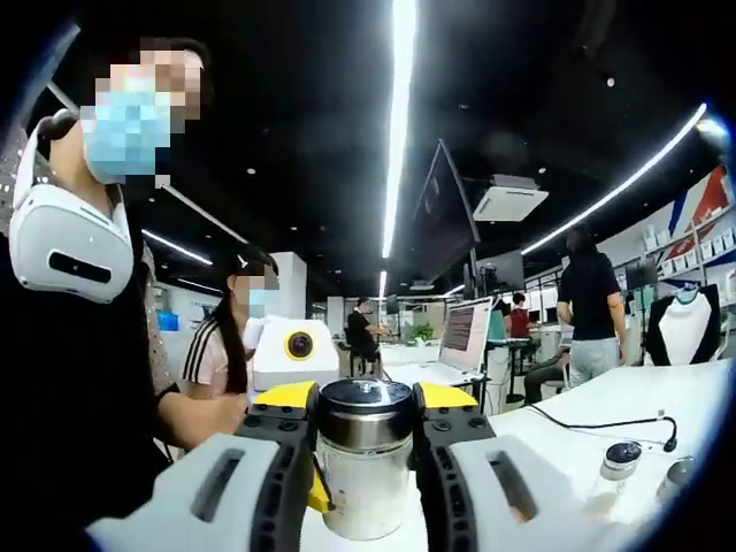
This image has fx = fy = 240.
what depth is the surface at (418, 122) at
210 centimeters.
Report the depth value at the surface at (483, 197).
270 centimeters.
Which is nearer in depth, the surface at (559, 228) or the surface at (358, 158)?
The surface at (358, 158).
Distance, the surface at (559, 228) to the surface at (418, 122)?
339 centimeters.
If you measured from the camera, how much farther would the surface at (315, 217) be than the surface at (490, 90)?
246 centimeters.
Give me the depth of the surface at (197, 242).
411 centimeters.
